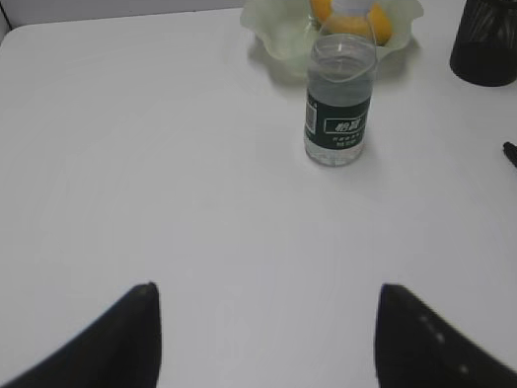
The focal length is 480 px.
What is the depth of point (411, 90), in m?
0.55
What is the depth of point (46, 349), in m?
0.36
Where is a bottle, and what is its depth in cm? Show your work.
Location: (341, 65)
Edge pixels: (309, 64), (374, 75)
Apparent size = sqrt((374 - 309)^2 + (75 - 64)^2) = 66 px
Real size ≈ 5.5 cm
Distance from the camera = focal length * real size / apparent size = 480 * 5.5 / 66 = 40.0 cm
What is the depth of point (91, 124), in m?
0.54
